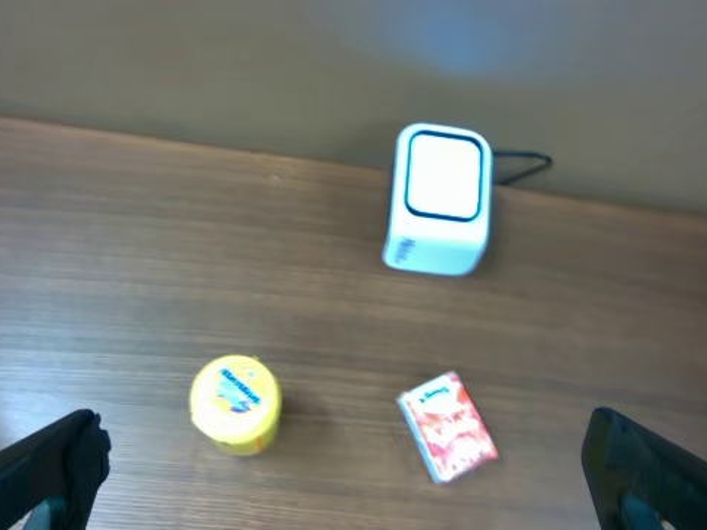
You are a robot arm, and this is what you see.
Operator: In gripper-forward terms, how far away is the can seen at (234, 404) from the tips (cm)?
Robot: 15.9 cm
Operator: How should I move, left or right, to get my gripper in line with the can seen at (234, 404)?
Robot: left
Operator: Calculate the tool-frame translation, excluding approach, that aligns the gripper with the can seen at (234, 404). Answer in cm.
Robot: 6.9 cm to the left / 13.6 cm down
